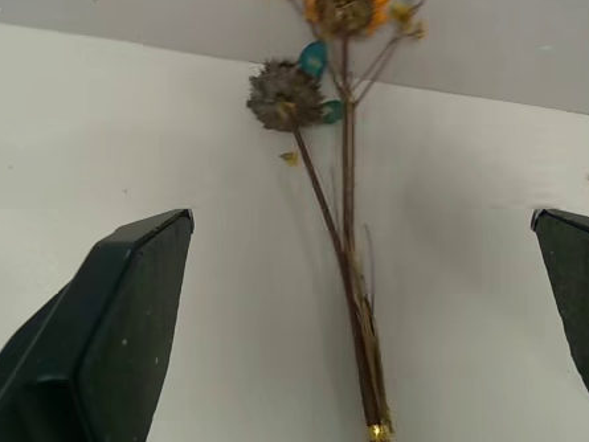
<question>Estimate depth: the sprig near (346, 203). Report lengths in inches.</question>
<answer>Its depth is about 8.1 inches.</answer>
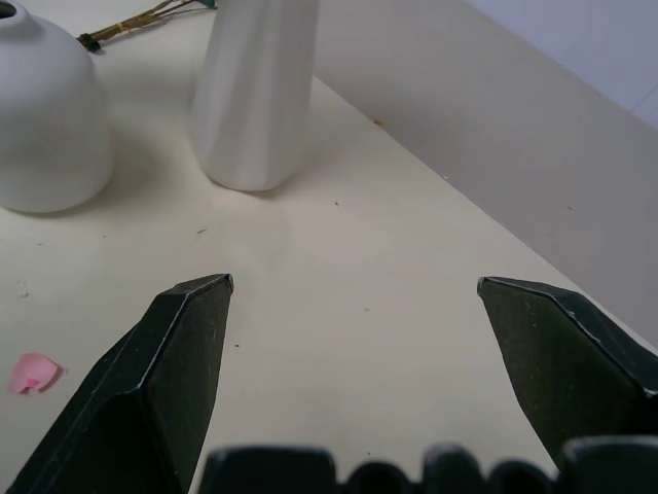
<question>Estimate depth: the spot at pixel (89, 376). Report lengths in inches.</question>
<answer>Its depth is about 2.4 inches.</answer>
